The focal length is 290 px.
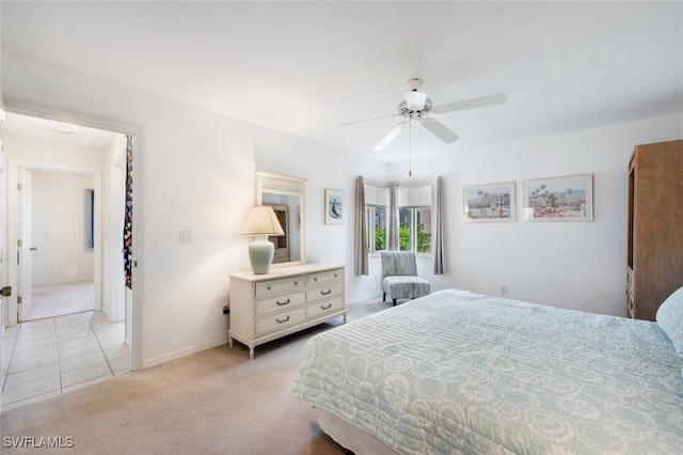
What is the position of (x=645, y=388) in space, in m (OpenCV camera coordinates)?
(1.18, 0.62, 1.12)

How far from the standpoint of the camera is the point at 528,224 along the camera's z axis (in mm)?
4070

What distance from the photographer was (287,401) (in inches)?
84.0

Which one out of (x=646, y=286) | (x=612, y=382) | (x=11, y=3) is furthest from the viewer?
(x=646, y=286)

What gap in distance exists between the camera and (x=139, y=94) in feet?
8.55

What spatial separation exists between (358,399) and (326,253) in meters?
3.02

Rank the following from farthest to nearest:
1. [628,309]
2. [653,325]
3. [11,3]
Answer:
[628,309], [653,325], [11,3]

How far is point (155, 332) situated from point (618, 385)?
3254 millimetres

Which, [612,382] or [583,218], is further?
[583,218]

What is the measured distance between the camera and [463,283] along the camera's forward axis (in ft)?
15.3

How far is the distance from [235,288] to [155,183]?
1.28 meters

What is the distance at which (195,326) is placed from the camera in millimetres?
2973

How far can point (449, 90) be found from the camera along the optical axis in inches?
101

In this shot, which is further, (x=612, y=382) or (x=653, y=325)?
(x=653, y=325)

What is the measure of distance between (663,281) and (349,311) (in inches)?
132

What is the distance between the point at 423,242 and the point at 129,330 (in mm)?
4432

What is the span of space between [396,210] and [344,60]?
3.55 metres

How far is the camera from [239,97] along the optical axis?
2740mm

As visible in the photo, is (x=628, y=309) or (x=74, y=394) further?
(x=628, y=309)

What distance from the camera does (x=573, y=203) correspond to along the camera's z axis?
12.2 ft

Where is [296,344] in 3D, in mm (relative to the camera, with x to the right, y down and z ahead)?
(-495, 1276, 3152)

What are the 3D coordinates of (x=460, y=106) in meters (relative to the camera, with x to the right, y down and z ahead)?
(0.88, -0.90, 2.14)

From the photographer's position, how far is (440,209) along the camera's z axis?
189 inches
